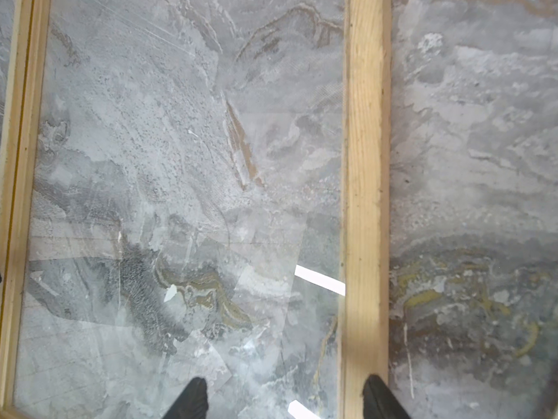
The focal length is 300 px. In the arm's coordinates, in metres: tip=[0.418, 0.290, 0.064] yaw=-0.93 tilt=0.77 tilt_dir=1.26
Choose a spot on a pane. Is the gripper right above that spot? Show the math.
Pane: at (185, 202)
Going straight down, the gripper lands at: (331, 353)
Offset right in the picture ≈ -0.090 m
Offset up in the picture ≈ 0.073 m
Picture right, in the arm's axes = (cos(yaw), sin(yaw)) = (cos(-0.93), sin(-0.93)) = (0.598, -0.802)
Picture up, in the arm's axes = (-sin(yaw), cos(yaw)) = (0.802, 0.598)
Move = offset right · picture right + offset up · picture up = -0.090 · (0.598, -0.802) + 0.073 · (0.802, 0.598) = (0.005, 0.116) m
Goal = tip + move = (0.418, 0.290) + (0.005, 0.116) = (0.423, 0.406) m
Distance to move = √(0.005² + 0.116²) = 0.116 m
Lined up (within 0.02 m)? 0.116 ≥ 0.02, so no
